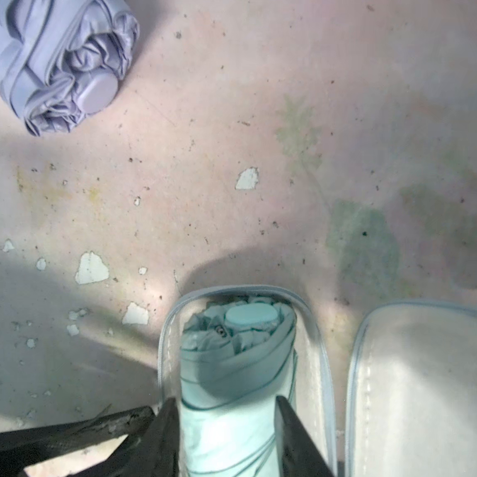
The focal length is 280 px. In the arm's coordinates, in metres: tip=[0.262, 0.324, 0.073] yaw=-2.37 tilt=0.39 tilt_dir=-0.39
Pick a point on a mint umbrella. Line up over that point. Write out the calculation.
Mint umbrella: pixel (232, 356)
Going straight down, the gripper lands at: (227, 381)
Error right in the picture: about 0.001 m
Error up in the picture: about 0.009 m
Picture right, in the arm's axes = (cos(yaw), sin(yaw)) = (cos(-2.37), sin(-2.37)) = (-0.717, -0.697)
Picture up, in the arm's axes = (-sin(yaw), cos(yaw)) = (0.697, -0.717)
Move = error right * picture right + error up * picture up = 0.001 * (-0.717, -0.697) + 0.009 * (0.697, -0.717) = (0.006, -0.007) m
Target = tip + move = (0.262, 0.324) + (0.006, -0.007) = (0.268, 0.317) m
Distance to move = sqrt(0.006^2 + (-0.007)^2) = 0.009 m
Lined up before moving (within 0.02 m)? 0.009 < 0.02, so yes
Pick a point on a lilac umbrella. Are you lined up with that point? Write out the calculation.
Lilac umbrella: pixel (51, 54)
Going straight down, the gripper lands at: (227, 381)
Error right in the picture: about -0.073 m
Error up in the picture: about 0.120 m
Picture right, in the arm's axes = (cos(yaw), sin(yaw)) = (cos(-2.37), sin(-2.37)) = (-0.717, -0.697)
Picture up, in the arm's axes = (-sin(yaw), cos(yaw)) = (0.697, -0.717)
Move = error right * picture right + error up * picture up = -0.073 * (-0.717, -0.697) + 0.120 * (0.697, -0.717) = (0.136, -0.035) m
Target = tip + move = (0.262, 0.324) + (0.136, -0.035) = (0.398, 0.289) m
Distance to move = sqrt(0.136^2 + (-0.035)^2) = 0.140 m
Lined up (within 0.02 m)? 0.140 >= 0.02, so no
